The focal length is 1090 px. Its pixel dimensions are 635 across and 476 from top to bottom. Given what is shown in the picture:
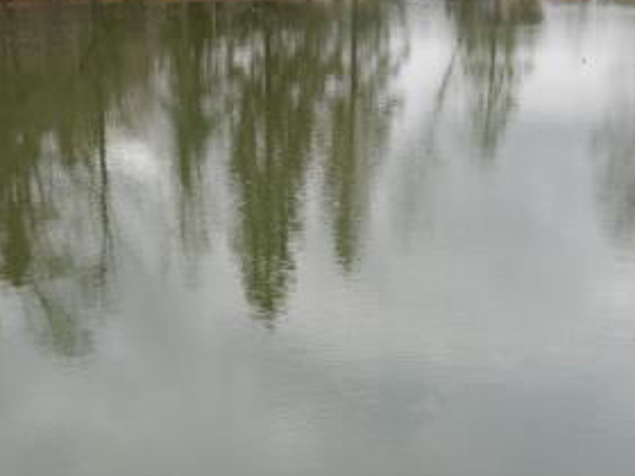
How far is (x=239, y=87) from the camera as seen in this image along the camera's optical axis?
16746mm

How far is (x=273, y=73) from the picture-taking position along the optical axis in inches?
712

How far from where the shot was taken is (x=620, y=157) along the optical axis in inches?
484

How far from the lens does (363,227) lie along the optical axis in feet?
31.2

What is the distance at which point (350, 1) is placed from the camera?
3195 cm

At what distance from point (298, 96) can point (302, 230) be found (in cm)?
693

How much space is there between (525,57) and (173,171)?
9909 millimetres

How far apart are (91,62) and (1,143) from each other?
6722mm

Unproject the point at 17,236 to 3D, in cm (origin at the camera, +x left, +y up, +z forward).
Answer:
(264, 2, 936)

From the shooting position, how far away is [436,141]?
13028mm

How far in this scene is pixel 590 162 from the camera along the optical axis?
1212cm

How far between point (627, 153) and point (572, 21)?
46.8 ft

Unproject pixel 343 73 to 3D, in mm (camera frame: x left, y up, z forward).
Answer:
(-390, 2651, 18123)

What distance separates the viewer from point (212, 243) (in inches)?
356

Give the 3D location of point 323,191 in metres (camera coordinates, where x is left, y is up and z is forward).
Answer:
(-0.04, 0.44, 10.70)

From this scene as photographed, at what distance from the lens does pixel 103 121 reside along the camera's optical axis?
14.0m

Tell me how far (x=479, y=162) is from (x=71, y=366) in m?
6.52

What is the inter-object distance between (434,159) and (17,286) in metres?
5.50
